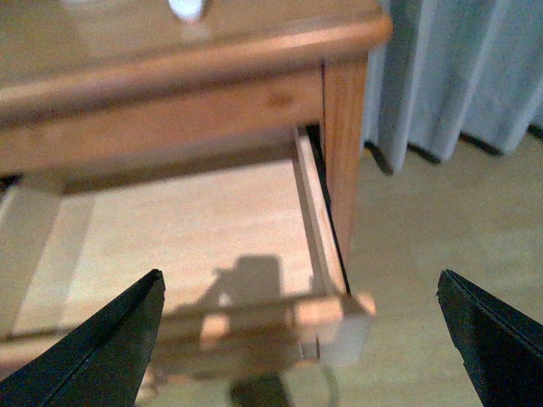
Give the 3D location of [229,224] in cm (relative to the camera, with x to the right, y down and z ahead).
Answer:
(-5.1, 2.0, 40.7)

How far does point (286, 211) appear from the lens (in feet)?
1.321

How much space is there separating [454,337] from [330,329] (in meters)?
0.163

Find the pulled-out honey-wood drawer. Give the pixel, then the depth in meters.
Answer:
(170,237), 0.409 meters

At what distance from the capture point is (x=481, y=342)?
83mm

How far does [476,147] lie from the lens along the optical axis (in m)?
0.869

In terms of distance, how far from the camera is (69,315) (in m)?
0.366

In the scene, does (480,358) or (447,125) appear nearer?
(480,358)

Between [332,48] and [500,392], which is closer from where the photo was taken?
[500,392]

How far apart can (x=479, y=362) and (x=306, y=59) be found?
260 millimetres

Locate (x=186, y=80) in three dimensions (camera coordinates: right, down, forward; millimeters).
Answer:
(-73, -107, 286)

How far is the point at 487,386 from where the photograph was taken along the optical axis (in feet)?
0.269

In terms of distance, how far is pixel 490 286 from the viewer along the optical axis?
650mm

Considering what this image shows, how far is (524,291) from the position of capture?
63.6 cm

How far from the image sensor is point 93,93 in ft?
0.922

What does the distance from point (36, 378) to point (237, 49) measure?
258 mm

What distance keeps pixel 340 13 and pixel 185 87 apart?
14.3 cm
